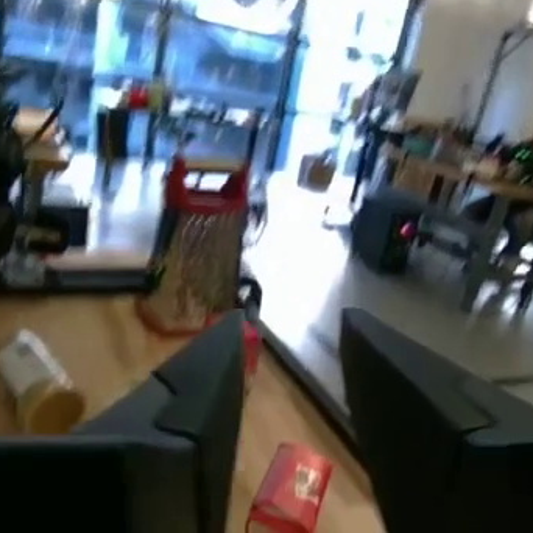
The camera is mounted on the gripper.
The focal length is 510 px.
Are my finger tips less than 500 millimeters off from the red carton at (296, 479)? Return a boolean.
true
